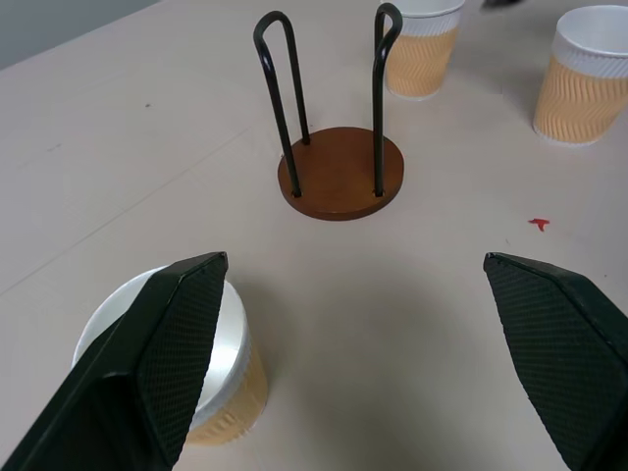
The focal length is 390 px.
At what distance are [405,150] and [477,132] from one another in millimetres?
67

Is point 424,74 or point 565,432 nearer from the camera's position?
point 565,432

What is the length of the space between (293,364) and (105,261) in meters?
0.18

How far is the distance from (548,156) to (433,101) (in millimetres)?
118

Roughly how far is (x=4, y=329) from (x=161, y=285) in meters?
0.28

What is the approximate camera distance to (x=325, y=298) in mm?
259

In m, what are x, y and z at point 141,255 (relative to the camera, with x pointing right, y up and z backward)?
(-0.136, -0.014, -0.302)

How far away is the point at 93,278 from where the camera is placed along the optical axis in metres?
0.29

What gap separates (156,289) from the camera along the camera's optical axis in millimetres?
74

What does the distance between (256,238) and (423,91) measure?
0.23 meters

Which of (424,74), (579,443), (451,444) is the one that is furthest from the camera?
(424,74)

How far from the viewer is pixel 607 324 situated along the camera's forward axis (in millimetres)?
65

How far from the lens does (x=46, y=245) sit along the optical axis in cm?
32.2

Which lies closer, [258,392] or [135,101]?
[258,392]

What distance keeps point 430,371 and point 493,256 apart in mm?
135

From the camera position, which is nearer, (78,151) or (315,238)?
(315,238)

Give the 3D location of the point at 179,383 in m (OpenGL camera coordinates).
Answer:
(-0.025, -0.027, -0.072)

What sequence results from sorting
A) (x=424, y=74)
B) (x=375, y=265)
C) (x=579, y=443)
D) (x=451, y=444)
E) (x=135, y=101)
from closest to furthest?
(x=579, y=443), (x=451, y=444), (x=375, y=265), (x=424, y=74), (x=135, y=101)

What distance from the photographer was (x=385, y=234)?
0.29m

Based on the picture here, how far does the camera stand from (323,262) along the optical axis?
278mm

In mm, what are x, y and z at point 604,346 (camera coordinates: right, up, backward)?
(47, -18, -62)

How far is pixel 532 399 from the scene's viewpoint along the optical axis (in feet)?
0.27

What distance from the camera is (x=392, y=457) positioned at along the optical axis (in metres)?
0.20
